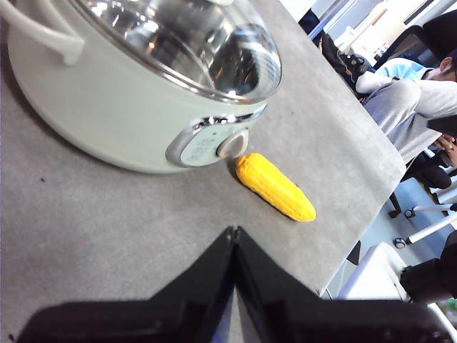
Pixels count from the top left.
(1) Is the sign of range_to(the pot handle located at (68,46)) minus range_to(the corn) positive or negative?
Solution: negative
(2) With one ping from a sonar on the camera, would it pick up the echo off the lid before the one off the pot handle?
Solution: no
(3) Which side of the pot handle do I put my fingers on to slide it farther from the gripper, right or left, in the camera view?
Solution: right
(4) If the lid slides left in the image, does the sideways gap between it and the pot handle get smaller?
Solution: yes
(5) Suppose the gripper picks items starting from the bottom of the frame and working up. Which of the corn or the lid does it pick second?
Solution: the lid
